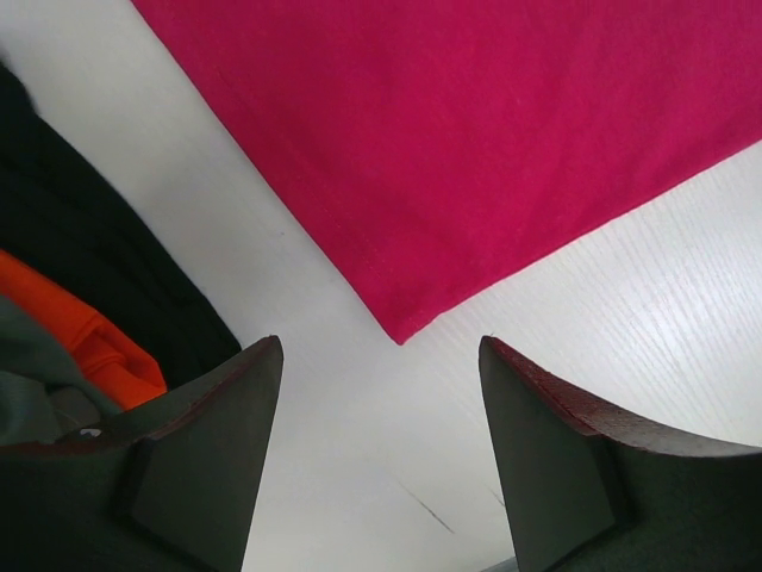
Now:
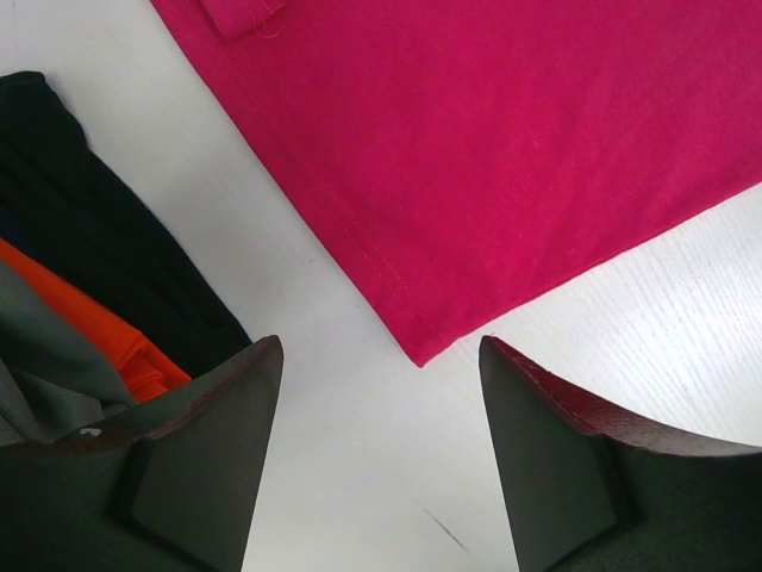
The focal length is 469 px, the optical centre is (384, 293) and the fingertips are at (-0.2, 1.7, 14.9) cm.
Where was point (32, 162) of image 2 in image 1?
out of view
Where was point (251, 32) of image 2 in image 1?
out of view
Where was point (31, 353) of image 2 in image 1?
out of view
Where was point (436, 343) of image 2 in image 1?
[416, 319]
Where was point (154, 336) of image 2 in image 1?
[113, 315]
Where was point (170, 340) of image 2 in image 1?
[132, 319]
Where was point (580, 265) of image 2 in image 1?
[567, 233]
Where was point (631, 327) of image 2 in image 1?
[621, 299]
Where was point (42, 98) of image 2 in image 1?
out of view
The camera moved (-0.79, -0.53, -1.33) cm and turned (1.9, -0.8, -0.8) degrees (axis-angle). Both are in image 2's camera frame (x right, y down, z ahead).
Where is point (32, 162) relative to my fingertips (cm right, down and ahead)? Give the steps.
Same point in image 1: out of view, so can't triangulate
Depth: about 19.6 cm
Right of the camera: about -14.9 cm
Down from the camera: about -5.5 cm
From the fingertips = (right, down, depth) - fingertips = (-14.9, -5.5, 19.6) - (-0.2, 1.7, 14.9) = (-14.7, -7.2, 4.7) cm
Would closing now pinch that exact spot? no
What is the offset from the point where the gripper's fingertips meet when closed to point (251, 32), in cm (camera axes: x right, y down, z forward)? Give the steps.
Same point in image 1: out of view, so can't triangulate
Depth: about 19.2 cm
Right of the camera = (x - centre x) * depth / focal length = (251 - 384) * 19.2 / 469 = -5.4 cm
Down from the camera = (y - centre y) * depth / focal length = (32 - 293) * 19.2 / 469 = -10.7 cm
From the fingertips = (right, down, depth) - fingertips = (-5.4, -10.7, 19.2) - (-0.2, 1.7, 14.9) = (-5.2, -12.4, 4.3) cm
Would closing now pinch that exact spot? no
